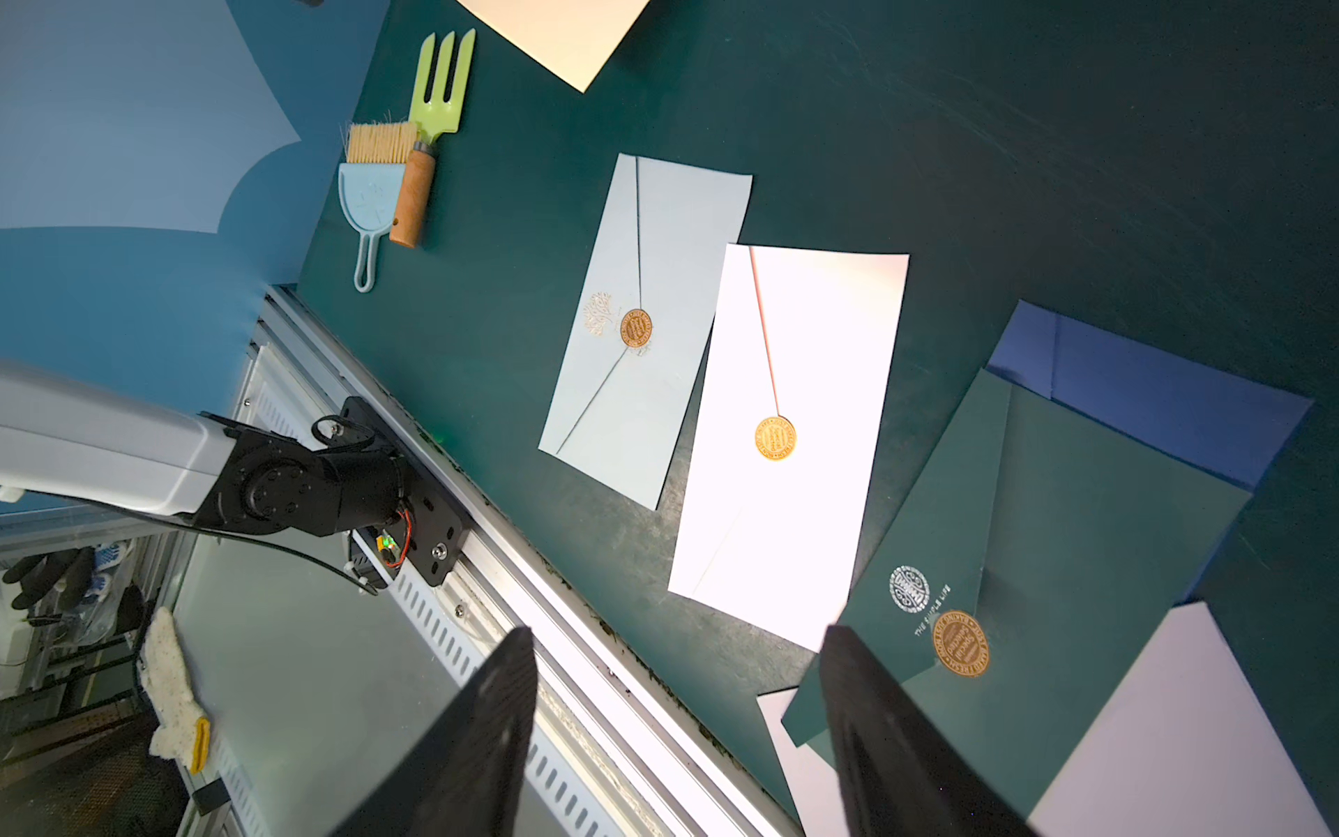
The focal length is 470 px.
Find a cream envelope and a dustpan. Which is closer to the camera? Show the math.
Cream envelope: pixel (769, 527), depth ≈ 29.4 cm
Dustpan: pixel (369, 181), depth ≈ 47.8 cm
Depths: 29.4 < 47.8
Closer to the camera: cream envelope
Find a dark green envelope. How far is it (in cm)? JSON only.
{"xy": [1090, 521], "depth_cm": 22.6}
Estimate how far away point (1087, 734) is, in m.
0.22
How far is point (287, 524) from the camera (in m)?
0.35
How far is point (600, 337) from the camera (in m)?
0.36
